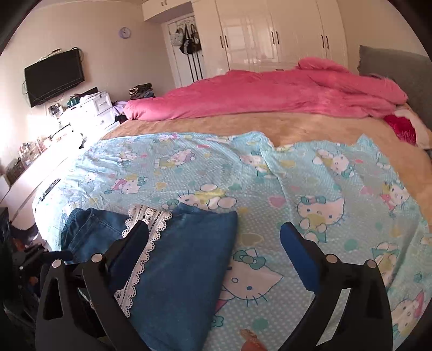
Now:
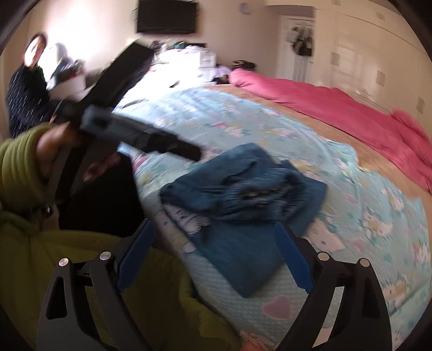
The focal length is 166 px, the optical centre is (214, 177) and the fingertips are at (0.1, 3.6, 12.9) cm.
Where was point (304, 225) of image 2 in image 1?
[218, 279]
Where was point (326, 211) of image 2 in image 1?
[244, 244]
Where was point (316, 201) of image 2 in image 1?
[226, 242]
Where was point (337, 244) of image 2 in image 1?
[269, 281]
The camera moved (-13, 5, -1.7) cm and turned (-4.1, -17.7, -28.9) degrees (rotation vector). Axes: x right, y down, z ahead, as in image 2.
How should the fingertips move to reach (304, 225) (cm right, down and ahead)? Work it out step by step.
In image 1: (218, 279)
Lens distortion: too large to triangulate
Estimated depth: about 20.2 cm
Right of the camera: about 12.6 cm
Down from the camera: about 6.7 cm
From the fingertips = (right, down, depth) - fingertips = (12.6, 6.7, 20.2) - (0.1, 3.6, 12.9) = (12.5, 3.1, 7.3) cm
Between the fingers? no
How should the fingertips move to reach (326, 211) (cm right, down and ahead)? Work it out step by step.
In image 1: (244, 244)
Lens distortion: too large to triangulate
Estimated depth: about 23.3 cm
Right of the camera: about 19.1 cm
Down from the camera: about 5.8 cm
From the fingertips = (right, down, depth) - fingertips = (19.1, 5.8, 23.3) - (0.1, 3.6, 12.9) = (19.0, 2.2, 10.4) cm
Between the fingers? no
